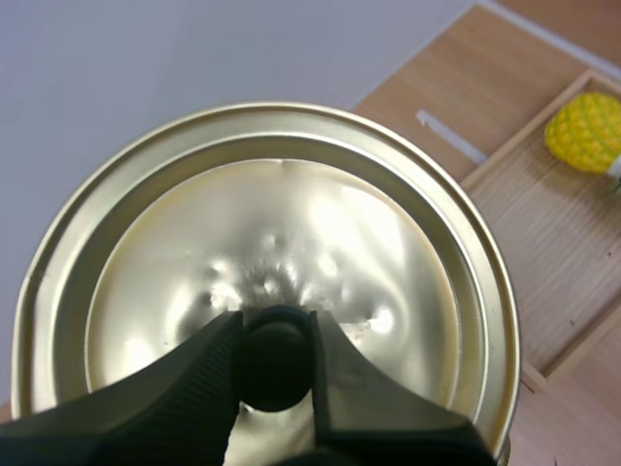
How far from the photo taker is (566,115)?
30.9 centimetres

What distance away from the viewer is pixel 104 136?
456mm

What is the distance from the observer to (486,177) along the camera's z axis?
35.0 cm

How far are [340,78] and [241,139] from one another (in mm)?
289

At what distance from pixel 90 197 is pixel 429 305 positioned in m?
0.14

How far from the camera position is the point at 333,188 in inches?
6.13

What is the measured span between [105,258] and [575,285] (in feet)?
1.11

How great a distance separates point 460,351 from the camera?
0.480 ft

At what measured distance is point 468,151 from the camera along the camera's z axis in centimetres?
37.4

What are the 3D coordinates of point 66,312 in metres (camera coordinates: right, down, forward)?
(-0.094, 0.031, 0.141)

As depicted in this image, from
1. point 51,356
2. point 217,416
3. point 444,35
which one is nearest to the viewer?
point 217,416

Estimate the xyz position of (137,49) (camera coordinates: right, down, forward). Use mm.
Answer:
(-239, -239, 495)

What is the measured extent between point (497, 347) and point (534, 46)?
0.40m

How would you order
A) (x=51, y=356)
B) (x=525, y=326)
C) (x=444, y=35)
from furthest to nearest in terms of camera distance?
(x=444, y=35)
(x=525, y=326)
(x=51, y=356)

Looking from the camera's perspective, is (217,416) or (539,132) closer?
(217,416)

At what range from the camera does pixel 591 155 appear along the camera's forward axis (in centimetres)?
30.2

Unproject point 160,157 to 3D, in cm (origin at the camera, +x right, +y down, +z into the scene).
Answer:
(-6.2, -2.9, 14.9)

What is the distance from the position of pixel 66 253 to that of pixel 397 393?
133 millimetres

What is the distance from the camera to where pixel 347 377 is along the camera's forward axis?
0.07 meters

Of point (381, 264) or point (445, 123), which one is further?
point (445, 123)

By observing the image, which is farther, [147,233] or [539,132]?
[539,132]

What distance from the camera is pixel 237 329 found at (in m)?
0.12
